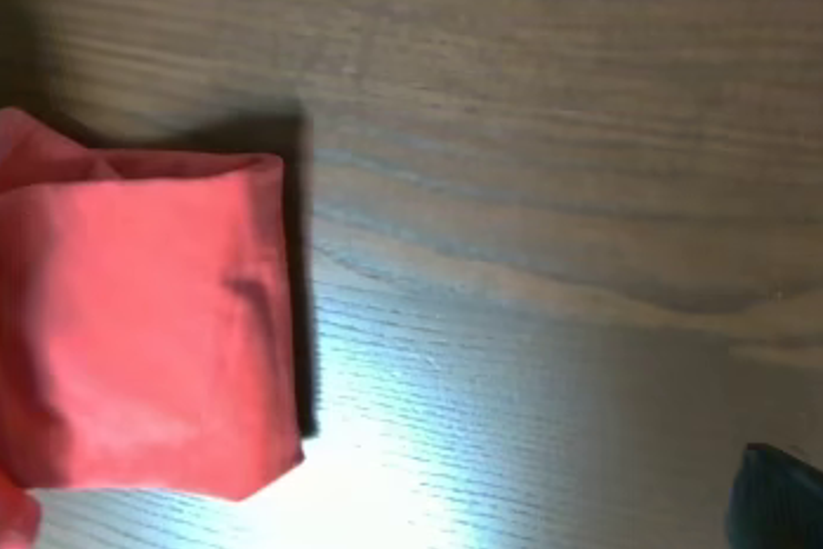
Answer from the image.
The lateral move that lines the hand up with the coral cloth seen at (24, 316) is six inches left.
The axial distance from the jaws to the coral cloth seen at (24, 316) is nine inches.
